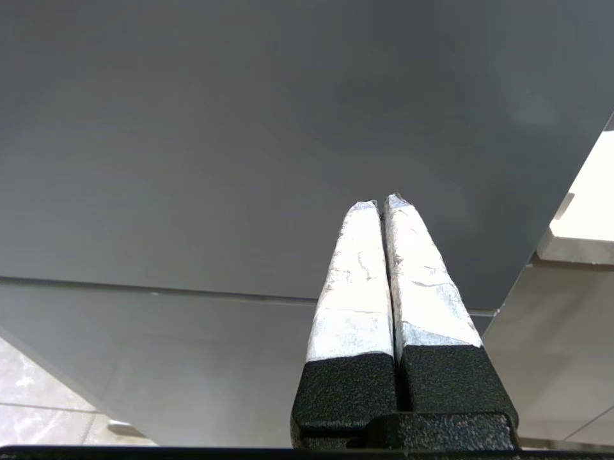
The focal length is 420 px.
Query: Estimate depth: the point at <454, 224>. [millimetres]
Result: Looks like 308 millimetres.
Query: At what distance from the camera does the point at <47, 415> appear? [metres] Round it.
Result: About 1.22 metres from the camera.
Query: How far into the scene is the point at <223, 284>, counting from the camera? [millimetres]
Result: 405 millimetres.
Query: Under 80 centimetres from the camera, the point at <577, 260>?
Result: yes
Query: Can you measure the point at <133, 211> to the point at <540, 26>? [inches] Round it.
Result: My estimate is 12 inches.
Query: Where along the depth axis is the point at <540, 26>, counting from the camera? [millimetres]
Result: I'd estimate 198 millimetres.
